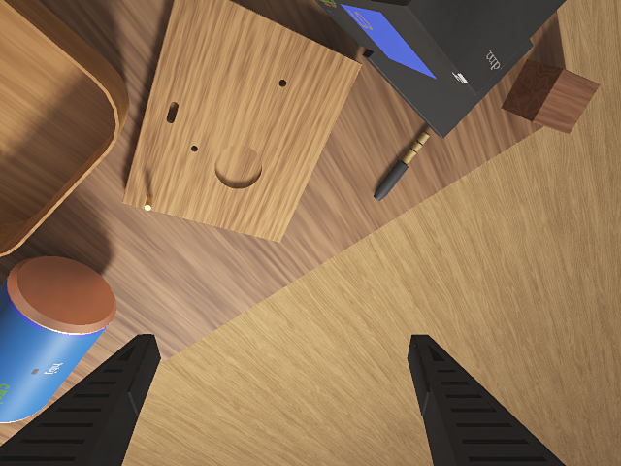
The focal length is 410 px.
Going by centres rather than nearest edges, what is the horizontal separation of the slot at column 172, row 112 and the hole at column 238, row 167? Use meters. 0.058 m.
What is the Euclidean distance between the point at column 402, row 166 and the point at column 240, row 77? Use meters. 0.148 m.
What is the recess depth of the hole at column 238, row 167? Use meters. 0.004 m.
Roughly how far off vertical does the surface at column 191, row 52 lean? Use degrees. 90°.
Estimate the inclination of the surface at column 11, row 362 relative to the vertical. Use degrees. 77°.
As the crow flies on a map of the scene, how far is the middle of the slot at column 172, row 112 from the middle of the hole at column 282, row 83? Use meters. 0.076 m.
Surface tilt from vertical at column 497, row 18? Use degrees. 90°.
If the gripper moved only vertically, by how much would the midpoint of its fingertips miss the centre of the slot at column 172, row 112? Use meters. 0.055 m.
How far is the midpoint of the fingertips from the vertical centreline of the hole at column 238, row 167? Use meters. 0.005 m.
